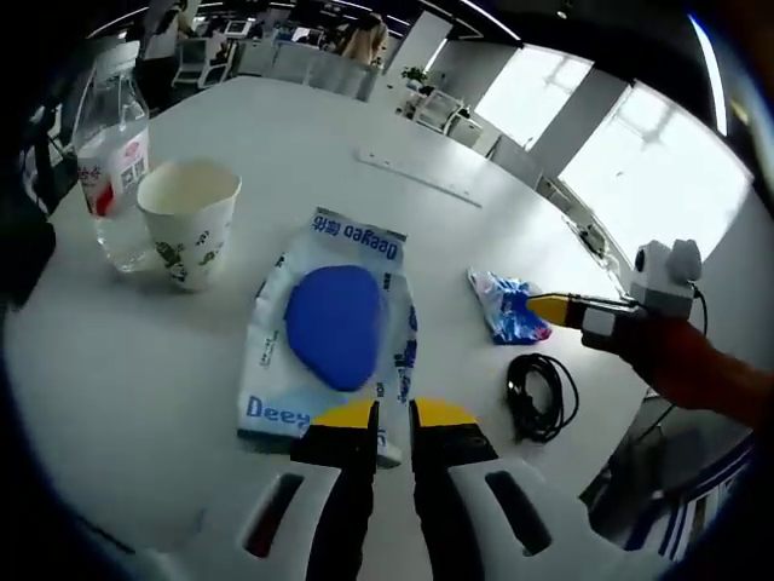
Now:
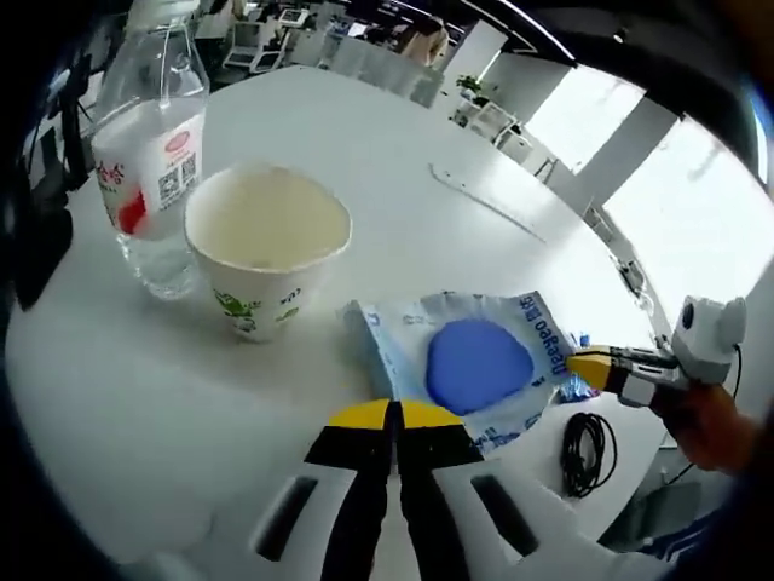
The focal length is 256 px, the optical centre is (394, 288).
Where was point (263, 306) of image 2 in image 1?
[185, 249]
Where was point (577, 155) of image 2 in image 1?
[528, 132]
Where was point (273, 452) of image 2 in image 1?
[200, 377]
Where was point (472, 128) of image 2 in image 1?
[420, 117]
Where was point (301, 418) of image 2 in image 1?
[222, 348]
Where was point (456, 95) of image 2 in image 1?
[402, 87]
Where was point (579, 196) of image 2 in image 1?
[532, 170]
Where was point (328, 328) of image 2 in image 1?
[246, 279]
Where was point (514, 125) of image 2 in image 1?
[462, 109]
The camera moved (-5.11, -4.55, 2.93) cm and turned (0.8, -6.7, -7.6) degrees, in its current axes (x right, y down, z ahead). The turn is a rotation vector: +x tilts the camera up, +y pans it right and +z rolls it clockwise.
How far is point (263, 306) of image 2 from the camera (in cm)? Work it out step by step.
Match in image 1: (185, 249)
Lens distortion: too large to triangulate
Depth by eye ≈ 10.0 cm
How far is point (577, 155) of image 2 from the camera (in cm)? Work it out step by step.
Match in image 1: (528, 132)
Lens distortion: too large to triangulate
Depth by eye ≈ 241.2 cm
